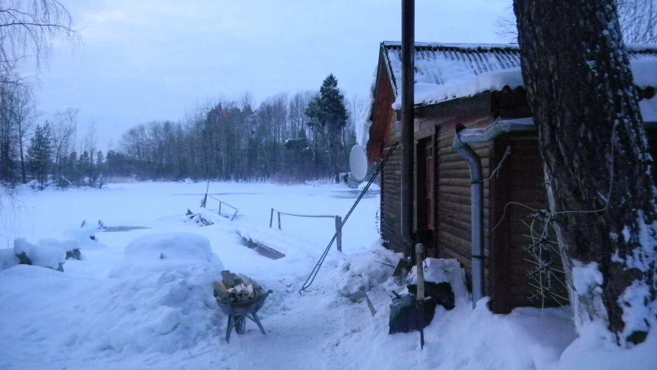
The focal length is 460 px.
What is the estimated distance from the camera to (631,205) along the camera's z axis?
263cm

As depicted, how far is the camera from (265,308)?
7426mm

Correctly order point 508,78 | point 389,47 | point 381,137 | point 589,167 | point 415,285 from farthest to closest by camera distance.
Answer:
point 381,137
point 389,47
point 415,285
point 508,78
point 589,167

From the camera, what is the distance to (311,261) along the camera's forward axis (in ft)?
35.0

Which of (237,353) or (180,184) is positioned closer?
(237,353)

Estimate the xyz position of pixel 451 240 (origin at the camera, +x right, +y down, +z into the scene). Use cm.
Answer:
(160, 72, 602)

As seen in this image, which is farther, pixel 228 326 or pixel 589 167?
pixel 228 326

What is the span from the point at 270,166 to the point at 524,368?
59.9 m

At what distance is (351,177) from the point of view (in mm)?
10438

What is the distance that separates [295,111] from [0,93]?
55.4 meters

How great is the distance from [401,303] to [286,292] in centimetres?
372

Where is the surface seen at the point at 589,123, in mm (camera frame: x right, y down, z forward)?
(1501, -356, 2668)

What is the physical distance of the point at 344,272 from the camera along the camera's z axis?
871 centimetres

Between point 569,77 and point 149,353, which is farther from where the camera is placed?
point 149,353

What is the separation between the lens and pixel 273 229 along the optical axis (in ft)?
50.3

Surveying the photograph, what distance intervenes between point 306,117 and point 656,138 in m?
57.4

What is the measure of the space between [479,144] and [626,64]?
82.8 inches

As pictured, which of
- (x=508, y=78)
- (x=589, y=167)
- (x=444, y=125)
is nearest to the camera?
(x=589, y=167)

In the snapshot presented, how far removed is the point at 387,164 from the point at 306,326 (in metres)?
4.73

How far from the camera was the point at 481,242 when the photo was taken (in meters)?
4.64

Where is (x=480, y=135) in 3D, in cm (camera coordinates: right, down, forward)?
(146, -47, 445)

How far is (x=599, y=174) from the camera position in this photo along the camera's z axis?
267cm

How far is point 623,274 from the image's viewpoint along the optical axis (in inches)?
104
